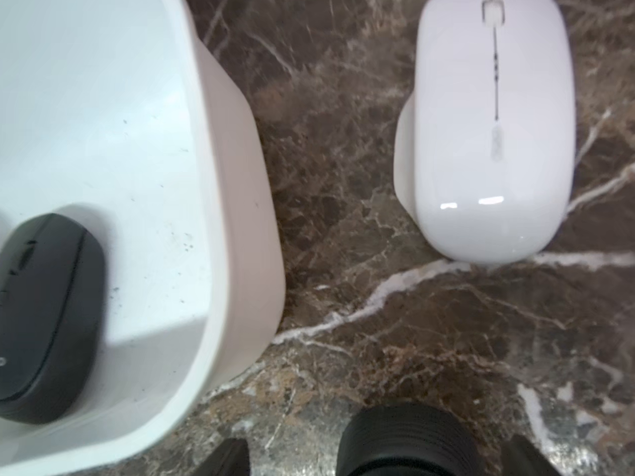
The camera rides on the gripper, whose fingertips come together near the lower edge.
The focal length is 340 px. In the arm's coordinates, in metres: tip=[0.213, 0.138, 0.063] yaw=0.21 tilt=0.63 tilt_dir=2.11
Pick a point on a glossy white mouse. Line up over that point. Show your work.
Glossy white mouse: at (490, 119)
Where the gripper would land: (392, 419)
Offset right in the image: about 0.038 m
Offset up in the image: about 0.099 m
Image right, in the arm's axes = (cos(yaw), sin(yaw)) = (cos(0.21), sin(0.21)) = (0.978, 0.208)
Image up, in the arm's axes = (-sin(yaw), cos(yaw)) = (-0.208, 0.978)
Move = offset right * image right + offset up * image up = 0.038 * (0.978, 0.208) + 0.099 * (-0.208, 0.978) = (0.017, 0.105) m
New position = tip + move = (0.213, 0.138) + (0.017, 0.105) = (0.230, 0.243) m
Distance to move = sqrt(0.017^2 + 0.105^2) = 0.106 m
Lined up already (within 0.02 m)? 0.106 >= 0.02, so no
